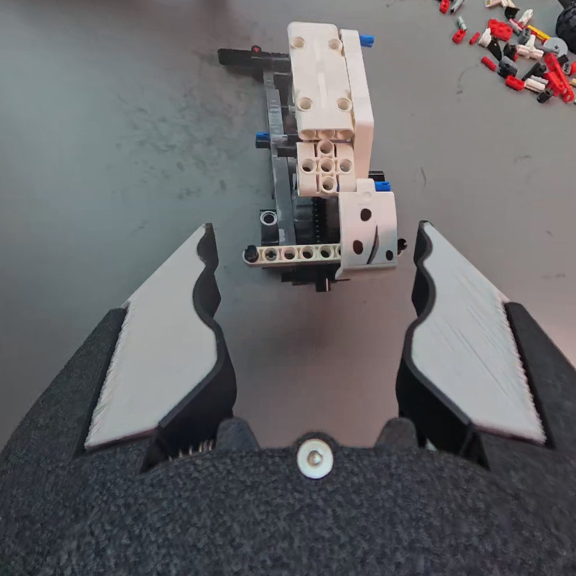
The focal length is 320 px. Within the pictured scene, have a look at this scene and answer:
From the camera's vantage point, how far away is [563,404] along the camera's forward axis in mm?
61

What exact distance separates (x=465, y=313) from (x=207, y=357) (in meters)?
0.067

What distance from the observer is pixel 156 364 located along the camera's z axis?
77mm

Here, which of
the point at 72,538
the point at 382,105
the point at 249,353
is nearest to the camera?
the point at 72,538

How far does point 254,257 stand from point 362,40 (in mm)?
131

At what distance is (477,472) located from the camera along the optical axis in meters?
0.051

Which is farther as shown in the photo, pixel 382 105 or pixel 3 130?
pixel 382 105

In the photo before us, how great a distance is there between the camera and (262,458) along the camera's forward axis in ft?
0.183

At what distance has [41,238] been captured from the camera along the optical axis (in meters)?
0.193

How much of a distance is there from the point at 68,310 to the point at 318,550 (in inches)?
7.31

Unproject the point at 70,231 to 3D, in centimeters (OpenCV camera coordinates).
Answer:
(-12.4, -3.4, 19.5)

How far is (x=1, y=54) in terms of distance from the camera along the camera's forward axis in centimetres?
21.8

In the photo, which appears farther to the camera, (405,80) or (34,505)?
(405,80)

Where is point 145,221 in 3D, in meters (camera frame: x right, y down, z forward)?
(-0.085, -0.042, 0.200)

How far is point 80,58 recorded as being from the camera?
0.222 meters

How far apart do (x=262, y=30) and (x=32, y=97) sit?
6.72 inches

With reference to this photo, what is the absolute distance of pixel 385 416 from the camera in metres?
0.185

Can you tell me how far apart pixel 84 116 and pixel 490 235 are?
29.1 centimetres

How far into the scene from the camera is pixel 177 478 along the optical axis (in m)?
0.055

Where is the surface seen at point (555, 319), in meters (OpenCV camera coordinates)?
(0.185, 0.021, 0.205)

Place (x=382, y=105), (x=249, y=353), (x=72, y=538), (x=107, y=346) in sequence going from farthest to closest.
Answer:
(x=382, y=105), (x=249, y=353), (x=107, y=346), (x=72, y=538)
